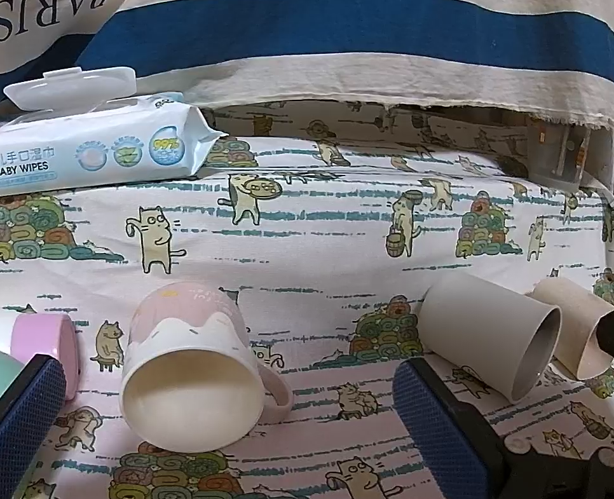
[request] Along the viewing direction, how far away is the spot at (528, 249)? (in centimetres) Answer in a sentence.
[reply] From the lens, the spot at (528, 249) is about 38.9 cm away.
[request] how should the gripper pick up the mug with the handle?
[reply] Grip it gently by the handle or across the body, since it's lying on its side and could roll.
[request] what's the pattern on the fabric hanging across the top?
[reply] wide blue and off-white stripes
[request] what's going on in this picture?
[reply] Several cups lie on their sides on a cat-print cloth between the gripper fingers, with a pack of baby wipes behind them and a striped cloth hanging at the top.
